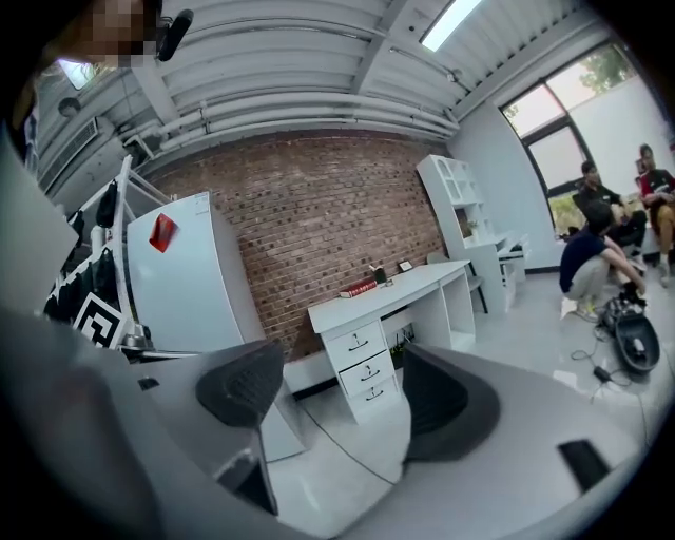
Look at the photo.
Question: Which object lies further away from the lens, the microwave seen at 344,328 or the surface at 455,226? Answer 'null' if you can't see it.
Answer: null

